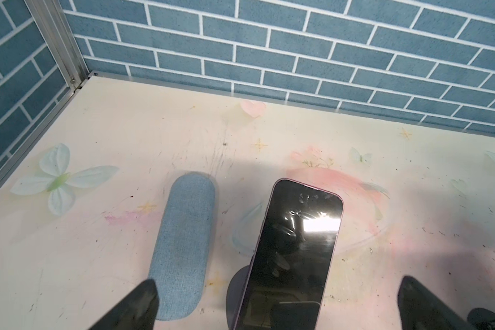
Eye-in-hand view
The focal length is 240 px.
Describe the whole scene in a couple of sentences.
A pale surface with faded floral designs holds a phone with a shiny dark screen and a long, rounded blue case. Behind it is a wall with a blue brick pattern and white lines, and dark gripper fingers show at the lower edges.
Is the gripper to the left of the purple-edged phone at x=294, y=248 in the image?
Yep.
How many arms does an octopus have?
An octopus has eight arms.
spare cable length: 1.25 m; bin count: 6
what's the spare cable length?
1.25 m
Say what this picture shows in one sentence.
A dark-screened phone and a rounded blue case lie on a pale, flower-decorated surface in front of a blue brick-patterned wall.
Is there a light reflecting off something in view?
Yes, a bright reflection is visible on the phone's screen.
